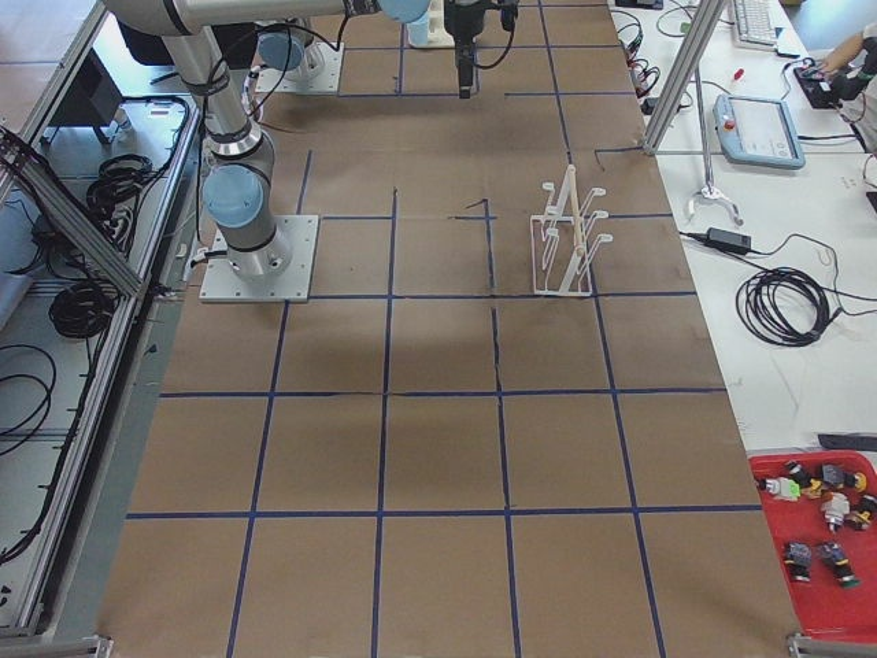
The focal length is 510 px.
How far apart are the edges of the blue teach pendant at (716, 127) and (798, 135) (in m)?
0.239
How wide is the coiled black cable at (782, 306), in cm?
20.5
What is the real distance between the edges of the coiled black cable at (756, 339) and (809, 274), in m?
0.235
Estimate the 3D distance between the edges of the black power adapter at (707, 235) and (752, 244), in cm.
10.9
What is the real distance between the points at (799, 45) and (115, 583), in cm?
248.7
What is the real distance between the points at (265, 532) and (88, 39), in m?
1.744
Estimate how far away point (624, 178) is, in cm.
135.8
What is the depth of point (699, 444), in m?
1.002
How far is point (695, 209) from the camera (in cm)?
140.1
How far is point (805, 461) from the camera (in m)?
1.030
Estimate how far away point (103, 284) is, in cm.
195.7
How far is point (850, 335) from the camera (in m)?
1.201
